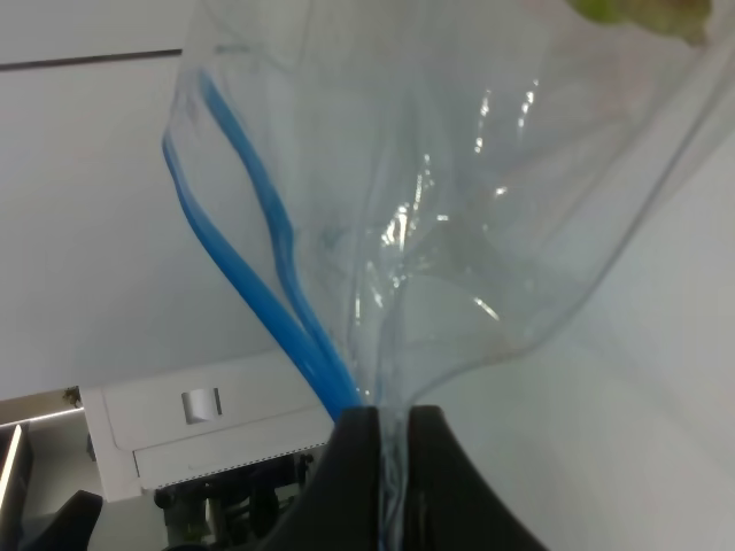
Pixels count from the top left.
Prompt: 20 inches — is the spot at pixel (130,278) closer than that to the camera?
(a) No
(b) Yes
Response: a

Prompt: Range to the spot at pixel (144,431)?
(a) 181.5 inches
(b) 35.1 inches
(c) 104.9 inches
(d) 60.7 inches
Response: d

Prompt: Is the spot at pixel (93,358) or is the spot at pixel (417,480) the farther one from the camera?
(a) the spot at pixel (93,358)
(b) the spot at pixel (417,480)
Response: a

